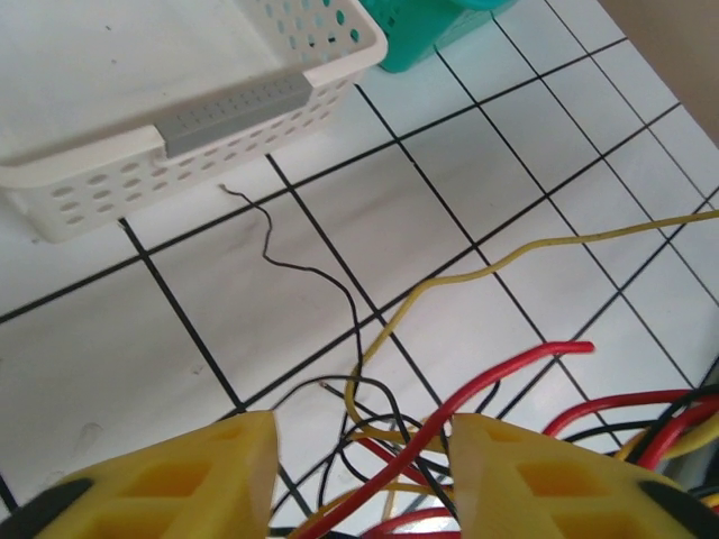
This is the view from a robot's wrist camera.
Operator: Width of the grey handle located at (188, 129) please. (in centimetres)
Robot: The grey handle located at (188, 129): about 1.6 cm.
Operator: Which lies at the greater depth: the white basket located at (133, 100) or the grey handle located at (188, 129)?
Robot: the white basket
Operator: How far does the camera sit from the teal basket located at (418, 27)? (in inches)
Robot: Around 12.0 in.
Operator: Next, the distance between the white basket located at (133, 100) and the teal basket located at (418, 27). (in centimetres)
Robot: Approximately 19.4 cm.
